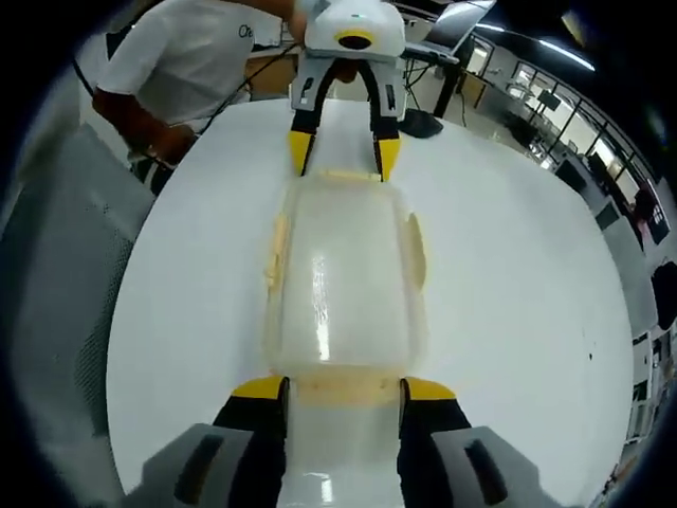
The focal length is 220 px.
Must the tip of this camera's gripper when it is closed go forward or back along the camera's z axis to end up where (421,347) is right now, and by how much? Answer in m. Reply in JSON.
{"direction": "forward", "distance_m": 0.021}

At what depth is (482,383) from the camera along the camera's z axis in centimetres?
13.7

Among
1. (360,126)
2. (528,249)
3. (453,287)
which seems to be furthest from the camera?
(360,126)

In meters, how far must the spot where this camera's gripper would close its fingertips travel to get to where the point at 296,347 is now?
0.04

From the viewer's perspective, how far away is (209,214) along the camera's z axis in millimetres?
184

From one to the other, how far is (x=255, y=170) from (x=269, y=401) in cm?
22.3

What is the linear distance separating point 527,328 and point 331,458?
0.21 metres

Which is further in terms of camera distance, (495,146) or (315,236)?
(495,146)

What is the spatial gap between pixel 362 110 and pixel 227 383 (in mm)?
425

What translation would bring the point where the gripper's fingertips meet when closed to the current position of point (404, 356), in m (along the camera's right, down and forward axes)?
(0.034, 0.006, 0.017)

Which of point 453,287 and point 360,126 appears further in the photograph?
point 360,126

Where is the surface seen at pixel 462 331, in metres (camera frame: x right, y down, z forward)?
(0.100, 0.050, 0.157)

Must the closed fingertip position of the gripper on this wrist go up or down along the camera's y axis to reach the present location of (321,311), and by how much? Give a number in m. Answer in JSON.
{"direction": "up", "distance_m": 0.026}

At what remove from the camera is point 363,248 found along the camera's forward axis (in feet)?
0.60

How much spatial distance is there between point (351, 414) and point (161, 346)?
5.91 inches

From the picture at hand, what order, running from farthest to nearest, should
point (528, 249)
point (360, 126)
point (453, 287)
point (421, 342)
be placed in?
point (360, 126)
point (528, 249)
point (453, 287)
point (421, 342)

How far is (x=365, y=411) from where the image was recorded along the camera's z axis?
12.5 centimetres

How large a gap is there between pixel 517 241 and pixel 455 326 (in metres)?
0.17

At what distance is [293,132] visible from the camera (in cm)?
17.7

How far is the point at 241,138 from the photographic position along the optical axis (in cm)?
24.9

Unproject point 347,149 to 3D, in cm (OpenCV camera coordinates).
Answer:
(1.0, -14.9, 24.9)

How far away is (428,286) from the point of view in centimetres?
17.3

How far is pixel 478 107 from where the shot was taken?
2.88 metres

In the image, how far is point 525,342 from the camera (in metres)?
0.16

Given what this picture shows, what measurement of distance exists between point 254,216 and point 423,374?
190 mm

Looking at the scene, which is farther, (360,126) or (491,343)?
(360,126)

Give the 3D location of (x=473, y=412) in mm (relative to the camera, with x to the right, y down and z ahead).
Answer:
(105, 112, 126)
